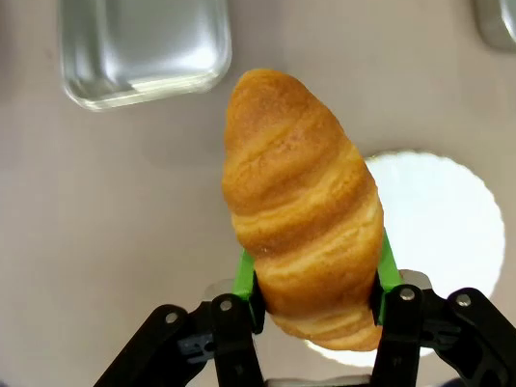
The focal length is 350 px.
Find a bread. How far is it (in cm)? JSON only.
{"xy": [301, 191], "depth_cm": 11.0}
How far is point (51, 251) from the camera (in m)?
0.29
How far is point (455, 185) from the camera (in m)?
0.29
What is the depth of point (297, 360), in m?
0.33
